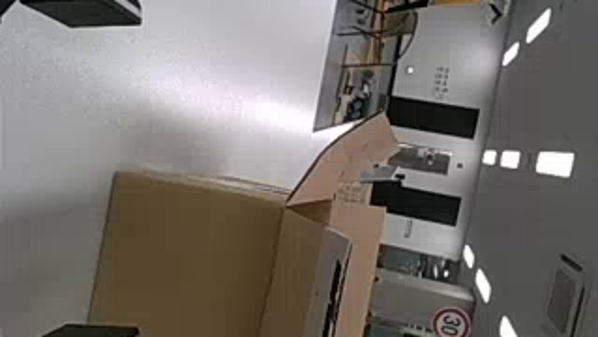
[INFO] closer one (the point at (428,40), the point at (205,285)): the point at (205,285)
[INFO] closer one (the point at (317,253), the carton at (192,281)): the point at (317,253)
[INFO] closer one (the point at (495,47), the point at (180,274)): the point at (180,274)
